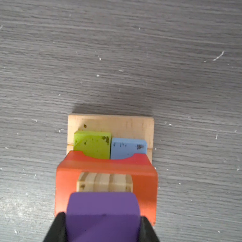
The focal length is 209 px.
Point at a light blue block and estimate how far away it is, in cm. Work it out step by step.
Pixel: (128, 148)
Opposite edges: (110, 148), (147, 148)
Size in the image = 147 − 110 = 37 px
Real size ≈ 2.9 cm
Distance = focal length × real size ÷ size in the image = 209 × 2.9 ÷ 37 = 16.4 cm
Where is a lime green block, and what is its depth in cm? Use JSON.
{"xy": [92, 144], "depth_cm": 16.4}
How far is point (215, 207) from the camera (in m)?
0.19
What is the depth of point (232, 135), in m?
0.19
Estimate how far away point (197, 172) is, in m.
0.19
